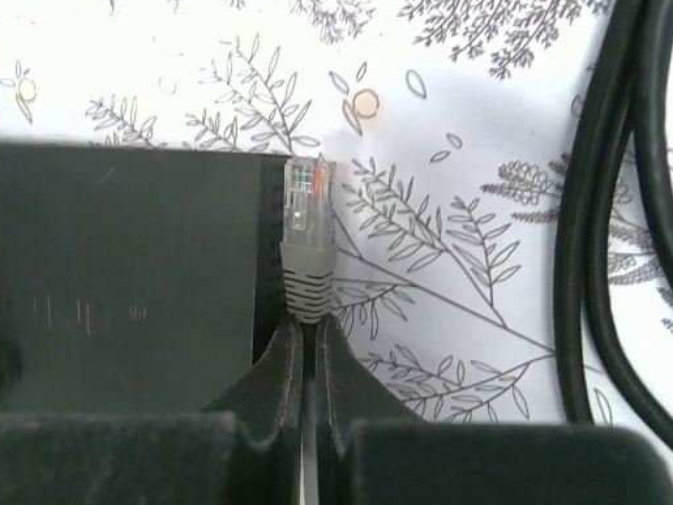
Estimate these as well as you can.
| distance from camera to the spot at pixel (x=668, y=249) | 120 millimeters. |
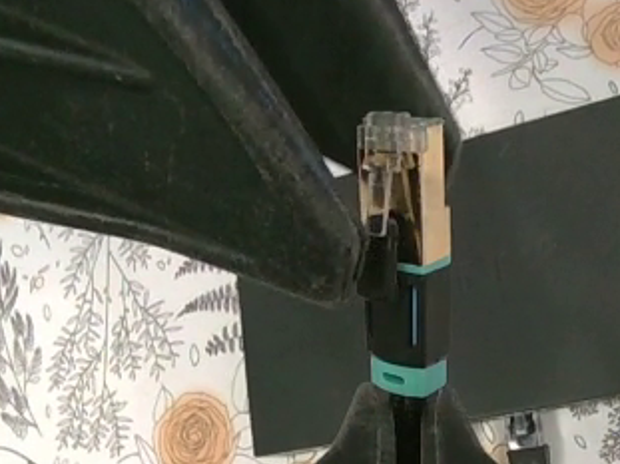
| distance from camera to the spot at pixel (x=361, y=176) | 119 millimeters. |
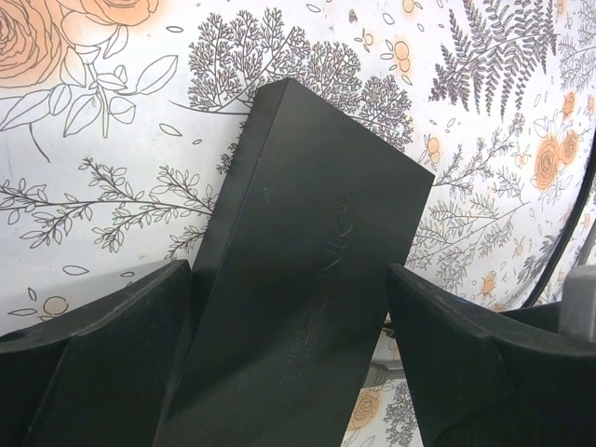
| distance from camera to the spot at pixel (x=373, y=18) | 185 millimeters. |
